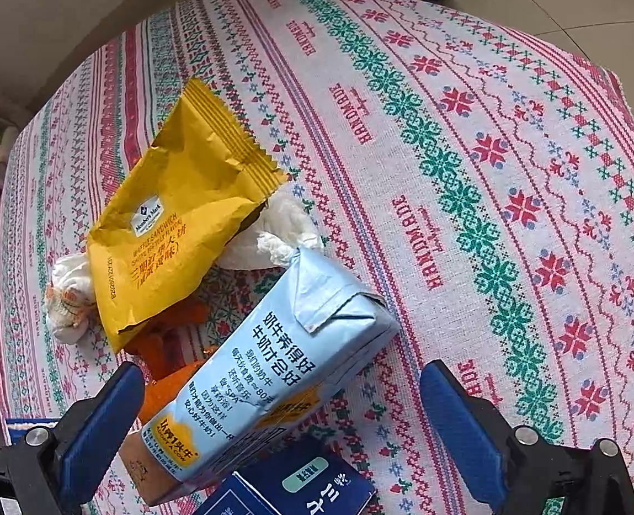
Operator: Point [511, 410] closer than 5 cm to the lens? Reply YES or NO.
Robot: NO
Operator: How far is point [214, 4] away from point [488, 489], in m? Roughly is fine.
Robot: Approx. 0.35 m
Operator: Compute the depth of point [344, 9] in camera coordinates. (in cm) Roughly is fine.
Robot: Approx. 17 cm
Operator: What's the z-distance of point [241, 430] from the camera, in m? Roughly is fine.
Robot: Approx. 0.09 m
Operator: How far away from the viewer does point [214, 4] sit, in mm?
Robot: Approx. 226 mm
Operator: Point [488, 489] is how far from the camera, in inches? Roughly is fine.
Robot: Approx. 2 in
